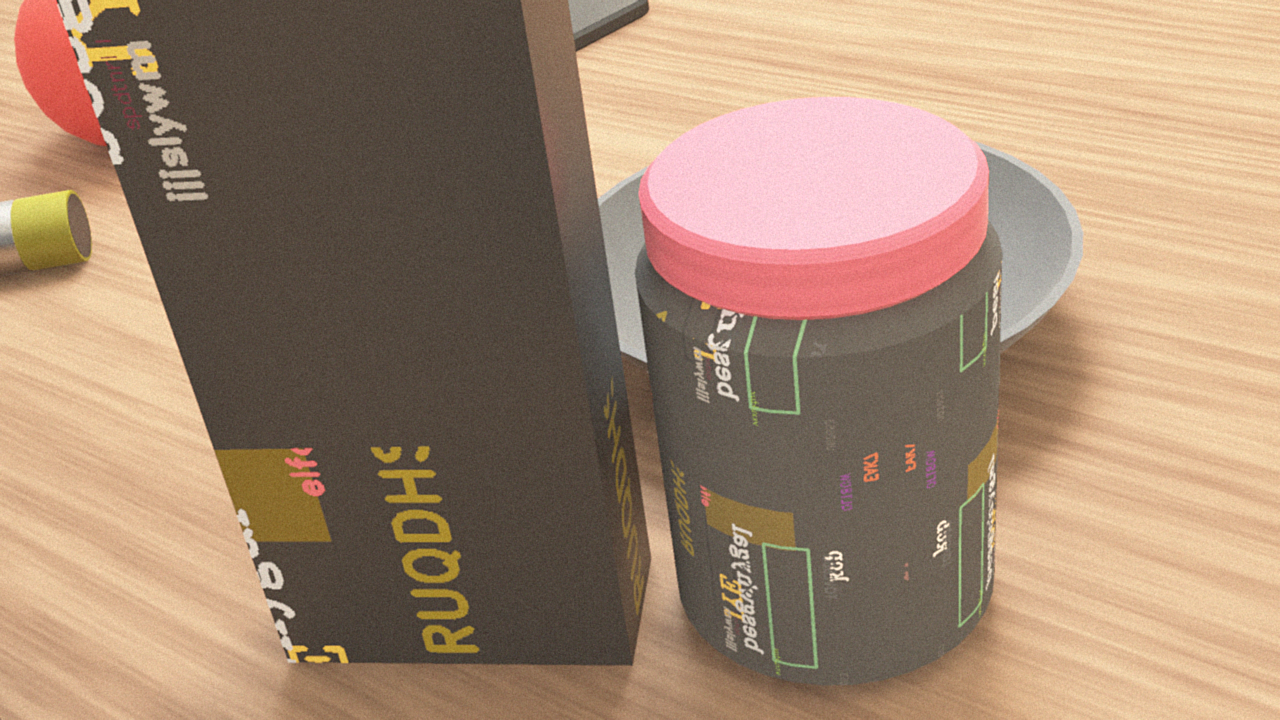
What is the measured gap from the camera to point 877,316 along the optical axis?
0.271 metres

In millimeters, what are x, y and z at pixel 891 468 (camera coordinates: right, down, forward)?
(49, 21, 286)

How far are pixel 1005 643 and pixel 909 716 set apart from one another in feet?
0.101

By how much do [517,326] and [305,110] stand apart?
57mm

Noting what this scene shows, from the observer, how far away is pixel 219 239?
28.4 centimetres

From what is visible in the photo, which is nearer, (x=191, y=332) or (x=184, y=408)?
(x=191, y=332)

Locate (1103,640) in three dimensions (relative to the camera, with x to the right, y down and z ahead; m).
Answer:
(0.103, 0.062, 0.327)

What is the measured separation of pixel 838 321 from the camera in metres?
0.270

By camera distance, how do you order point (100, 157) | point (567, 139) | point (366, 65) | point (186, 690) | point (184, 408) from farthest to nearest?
1. point (100, 157)
2. point (184, 408)
3. point (186, 690)
4. point (567, 139)
5. point (366, 65)

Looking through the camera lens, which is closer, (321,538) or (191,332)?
(191,332)

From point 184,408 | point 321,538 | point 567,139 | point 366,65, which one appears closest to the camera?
point 366,65

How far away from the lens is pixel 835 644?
1.019 feet

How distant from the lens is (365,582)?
13.06 inches

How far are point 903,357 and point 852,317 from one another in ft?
0.040

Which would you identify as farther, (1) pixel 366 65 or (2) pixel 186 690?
(2) pixel 186 690

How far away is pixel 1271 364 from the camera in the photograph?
0.403m

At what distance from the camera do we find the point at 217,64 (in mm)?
262

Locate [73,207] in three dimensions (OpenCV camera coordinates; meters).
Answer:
(-0.203, -0.055, 0.527)

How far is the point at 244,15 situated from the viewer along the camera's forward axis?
0.840 ft

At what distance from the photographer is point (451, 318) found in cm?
28.7

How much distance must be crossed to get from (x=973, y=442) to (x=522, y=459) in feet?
0.302

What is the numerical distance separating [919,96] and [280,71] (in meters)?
0.355

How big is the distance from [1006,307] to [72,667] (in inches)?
10.45
